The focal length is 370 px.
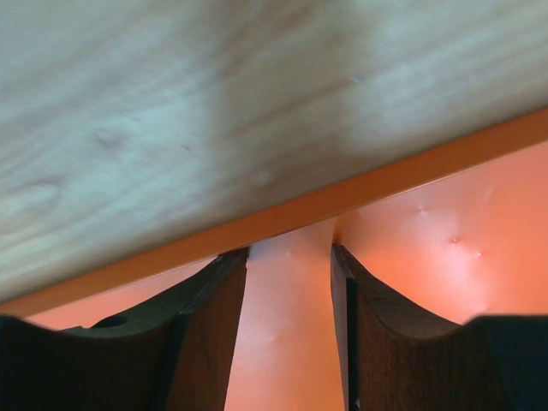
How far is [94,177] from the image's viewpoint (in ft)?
0.433

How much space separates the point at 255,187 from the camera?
13.2cm

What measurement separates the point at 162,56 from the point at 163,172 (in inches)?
1.55

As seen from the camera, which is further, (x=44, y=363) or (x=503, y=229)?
(x=503, y=229)

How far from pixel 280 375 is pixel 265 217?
0.358ft

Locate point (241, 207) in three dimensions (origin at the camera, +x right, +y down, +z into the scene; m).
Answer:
(-0.012, 0.001, 0.138)

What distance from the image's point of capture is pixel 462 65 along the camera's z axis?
0.102m

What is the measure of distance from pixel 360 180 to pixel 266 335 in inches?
3.87

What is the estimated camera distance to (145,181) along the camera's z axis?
132 millimetres

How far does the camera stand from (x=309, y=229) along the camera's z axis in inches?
5.68

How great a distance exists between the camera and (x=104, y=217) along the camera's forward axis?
14.3 cm

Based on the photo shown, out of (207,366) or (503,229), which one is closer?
(207,366)

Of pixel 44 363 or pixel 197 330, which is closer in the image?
pixel 44 363

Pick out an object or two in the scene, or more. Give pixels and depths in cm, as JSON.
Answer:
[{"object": "orange tray", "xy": [489, 223], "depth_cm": 13.9}]

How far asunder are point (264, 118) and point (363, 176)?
0.130 ft

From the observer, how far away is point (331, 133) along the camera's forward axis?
117 mm

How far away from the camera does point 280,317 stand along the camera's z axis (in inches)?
6.91

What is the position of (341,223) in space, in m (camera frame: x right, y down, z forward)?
(0.026, 0.007, 0.142)
